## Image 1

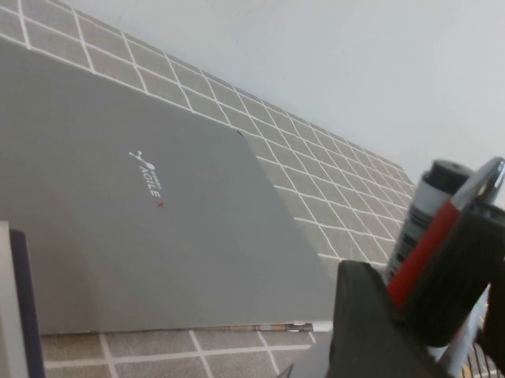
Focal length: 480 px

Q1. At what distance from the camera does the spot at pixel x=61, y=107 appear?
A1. 29.0 cm.

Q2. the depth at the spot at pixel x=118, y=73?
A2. 37.6 cm.

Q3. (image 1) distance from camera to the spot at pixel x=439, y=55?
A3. 66.5 cm.

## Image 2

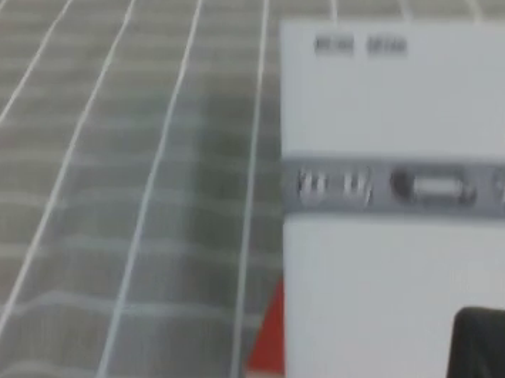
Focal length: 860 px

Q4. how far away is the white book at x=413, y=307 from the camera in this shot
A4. 27.9 cm.

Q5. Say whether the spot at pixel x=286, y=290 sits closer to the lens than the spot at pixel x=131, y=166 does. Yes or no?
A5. Yes.

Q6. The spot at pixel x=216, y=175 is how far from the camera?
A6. 45.4 cm.

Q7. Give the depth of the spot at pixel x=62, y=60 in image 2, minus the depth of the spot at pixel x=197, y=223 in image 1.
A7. 29.5 cm.

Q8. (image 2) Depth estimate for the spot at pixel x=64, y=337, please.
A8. 34.3 cm.

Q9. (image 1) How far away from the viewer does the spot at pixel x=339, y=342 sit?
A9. 7.4 cm.

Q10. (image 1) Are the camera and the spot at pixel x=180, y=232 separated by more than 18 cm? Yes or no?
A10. Yes.

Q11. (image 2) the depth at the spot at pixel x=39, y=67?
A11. 57.8 cm.

